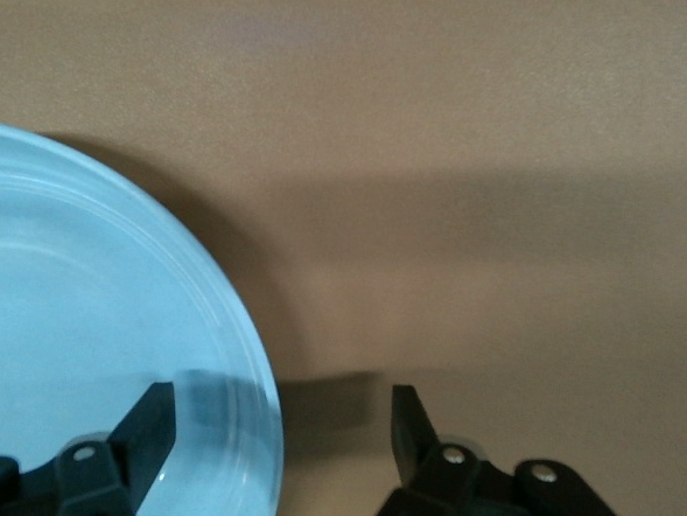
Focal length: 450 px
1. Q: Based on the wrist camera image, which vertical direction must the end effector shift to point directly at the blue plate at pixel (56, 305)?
Up
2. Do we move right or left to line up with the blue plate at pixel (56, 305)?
Left
